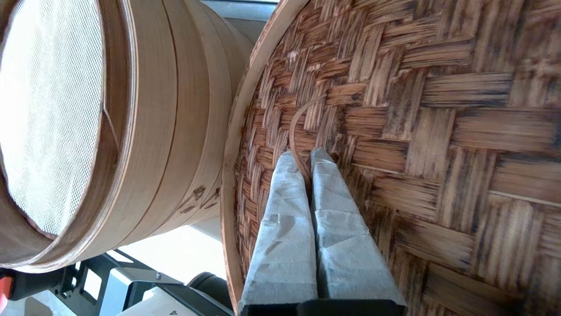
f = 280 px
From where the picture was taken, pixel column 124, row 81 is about 17.0 cm away.
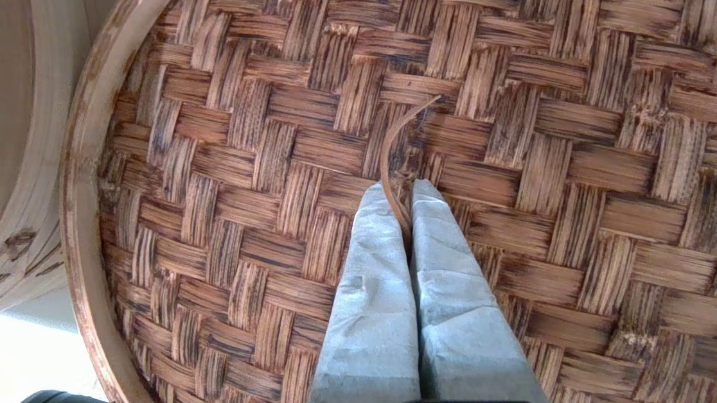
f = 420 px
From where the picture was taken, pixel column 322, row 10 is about 15.9 cm away.
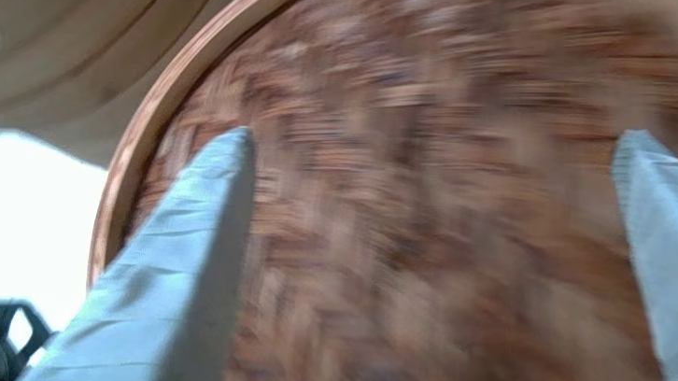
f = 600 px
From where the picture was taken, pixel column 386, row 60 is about 24.5 cm away.
